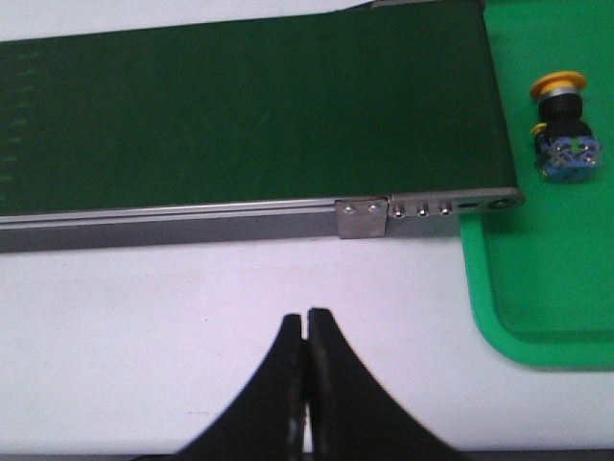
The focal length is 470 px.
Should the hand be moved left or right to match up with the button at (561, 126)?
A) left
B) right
B
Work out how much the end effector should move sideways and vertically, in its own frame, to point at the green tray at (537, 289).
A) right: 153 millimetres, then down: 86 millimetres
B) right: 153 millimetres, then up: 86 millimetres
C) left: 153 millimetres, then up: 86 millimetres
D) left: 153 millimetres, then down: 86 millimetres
A
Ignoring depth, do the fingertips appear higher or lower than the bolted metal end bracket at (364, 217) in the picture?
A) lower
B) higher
A
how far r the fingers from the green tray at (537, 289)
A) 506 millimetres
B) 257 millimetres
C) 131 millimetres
B
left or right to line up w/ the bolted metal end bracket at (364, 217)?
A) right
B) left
A
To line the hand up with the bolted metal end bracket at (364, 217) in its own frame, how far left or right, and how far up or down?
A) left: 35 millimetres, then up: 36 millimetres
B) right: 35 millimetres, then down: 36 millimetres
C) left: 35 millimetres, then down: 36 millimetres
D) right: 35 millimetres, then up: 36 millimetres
B
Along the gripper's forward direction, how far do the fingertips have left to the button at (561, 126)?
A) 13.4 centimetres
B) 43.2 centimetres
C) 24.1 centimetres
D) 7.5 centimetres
C
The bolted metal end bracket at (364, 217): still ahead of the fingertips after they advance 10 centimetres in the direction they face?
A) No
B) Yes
B
